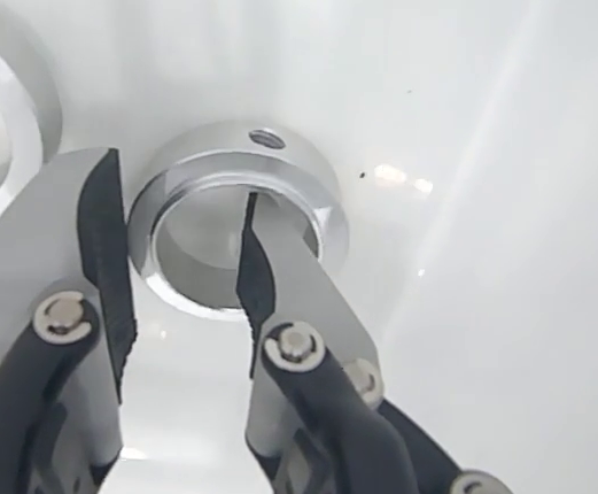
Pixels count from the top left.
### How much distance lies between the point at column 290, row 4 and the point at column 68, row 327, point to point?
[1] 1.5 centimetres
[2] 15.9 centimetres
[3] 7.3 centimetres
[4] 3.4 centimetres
3

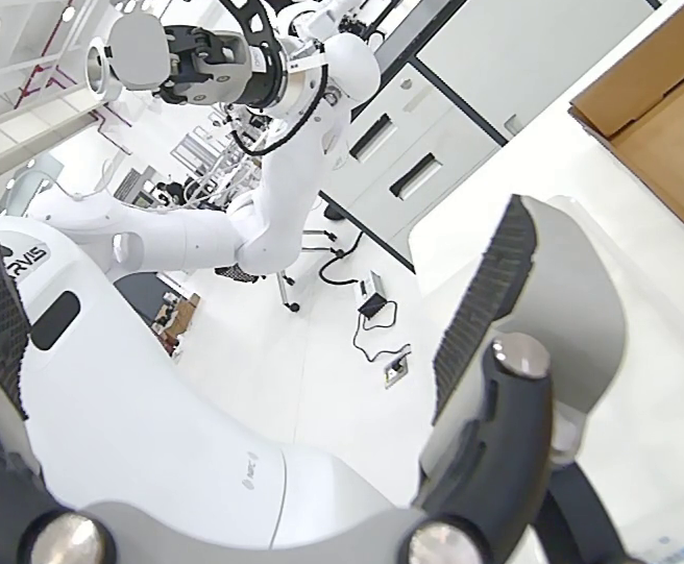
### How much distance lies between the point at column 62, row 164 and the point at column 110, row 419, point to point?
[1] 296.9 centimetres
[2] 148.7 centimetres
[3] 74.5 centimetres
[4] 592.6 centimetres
4

